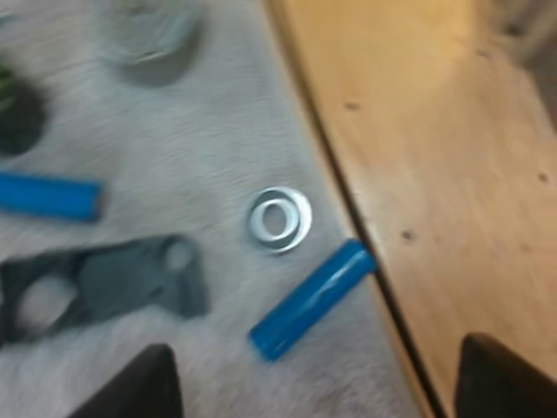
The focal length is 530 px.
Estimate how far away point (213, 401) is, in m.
0.234
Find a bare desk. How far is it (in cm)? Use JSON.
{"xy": [452, 174], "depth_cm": 24.6}
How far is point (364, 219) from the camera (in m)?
0.245
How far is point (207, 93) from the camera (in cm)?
25.6
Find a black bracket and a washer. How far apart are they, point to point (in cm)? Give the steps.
Black bracket: pixel (97, 282), depth ~ 23.8 cm
Washer: pixel (278, 219), depth ~ 24.5 cm
Gap across the image ~ 8.6 cm
Depth gap = 24.5 - 23.8 = 0.7 cm
Total distance = sqrt(gap across the image**2 + depth gap**2) = sqrt(8.6**2 + 0.7**2) = 8.6 cm
